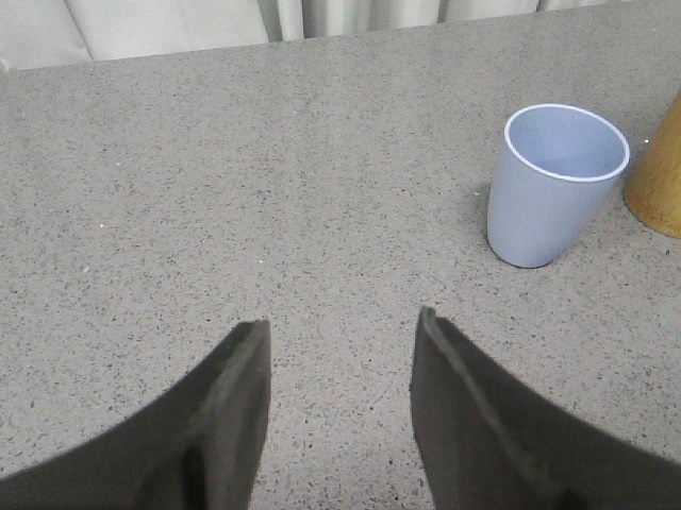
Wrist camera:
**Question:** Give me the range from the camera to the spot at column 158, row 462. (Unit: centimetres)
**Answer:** approx. 6.4 cm

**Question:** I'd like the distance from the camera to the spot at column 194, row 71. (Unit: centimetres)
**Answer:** approx. 57.5 cm

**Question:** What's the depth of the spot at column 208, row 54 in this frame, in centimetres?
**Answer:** approx. 59.8 cm

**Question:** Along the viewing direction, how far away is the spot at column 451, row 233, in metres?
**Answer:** approx. 0.425 m

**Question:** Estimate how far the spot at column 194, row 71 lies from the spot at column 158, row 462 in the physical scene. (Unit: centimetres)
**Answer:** approx. 56.7 cm

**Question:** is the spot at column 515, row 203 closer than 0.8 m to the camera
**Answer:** yes

